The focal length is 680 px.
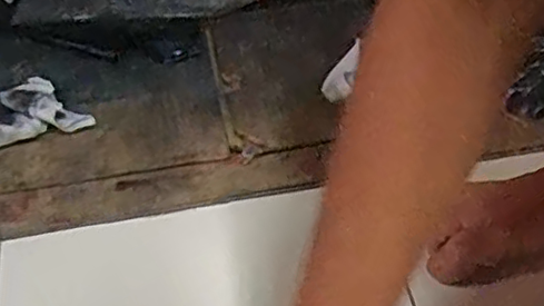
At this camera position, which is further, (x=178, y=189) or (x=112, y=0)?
(x=112, y=0)

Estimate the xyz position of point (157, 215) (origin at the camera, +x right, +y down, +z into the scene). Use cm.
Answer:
(-9.3, 5.1, 56.3)

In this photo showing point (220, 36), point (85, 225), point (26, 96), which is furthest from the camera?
point (220, 36)

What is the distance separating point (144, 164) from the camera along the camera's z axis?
597 mm

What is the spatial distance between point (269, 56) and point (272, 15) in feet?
0.19

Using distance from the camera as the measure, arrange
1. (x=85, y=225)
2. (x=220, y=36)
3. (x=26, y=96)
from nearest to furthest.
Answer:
(x=85, y=225), (x=26, y=96), (x=220, y=36)

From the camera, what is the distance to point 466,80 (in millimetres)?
334

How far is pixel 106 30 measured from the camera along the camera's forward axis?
2.319ft

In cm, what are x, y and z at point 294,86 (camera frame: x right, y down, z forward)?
(2.1, -6.2, 64.3)

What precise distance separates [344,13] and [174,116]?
7.96 inches

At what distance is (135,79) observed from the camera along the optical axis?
66.4 centimetres

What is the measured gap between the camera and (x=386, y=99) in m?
0.34

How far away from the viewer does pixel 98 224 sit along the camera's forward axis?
0.56m

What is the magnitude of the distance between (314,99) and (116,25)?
0.741ft

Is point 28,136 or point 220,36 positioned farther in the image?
point 220,36

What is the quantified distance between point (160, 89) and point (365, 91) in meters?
0.35

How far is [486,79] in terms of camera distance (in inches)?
13.15

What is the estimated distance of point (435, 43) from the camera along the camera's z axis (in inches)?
13.02

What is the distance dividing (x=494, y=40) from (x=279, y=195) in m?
0.28

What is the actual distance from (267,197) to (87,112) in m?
0.19

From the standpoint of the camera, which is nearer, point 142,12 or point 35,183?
point 35,183

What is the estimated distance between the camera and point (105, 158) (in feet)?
1.96

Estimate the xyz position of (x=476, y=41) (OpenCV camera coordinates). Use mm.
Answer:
(99, -54, 328)
